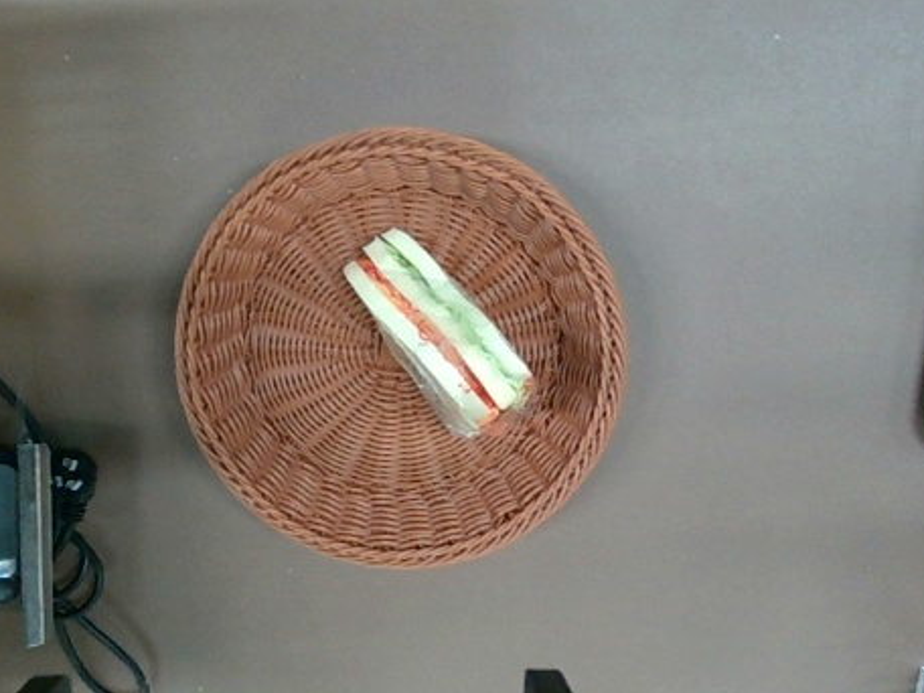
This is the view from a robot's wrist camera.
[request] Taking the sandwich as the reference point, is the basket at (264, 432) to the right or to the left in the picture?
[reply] left
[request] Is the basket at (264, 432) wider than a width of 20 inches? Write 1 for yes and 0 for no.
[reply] 0
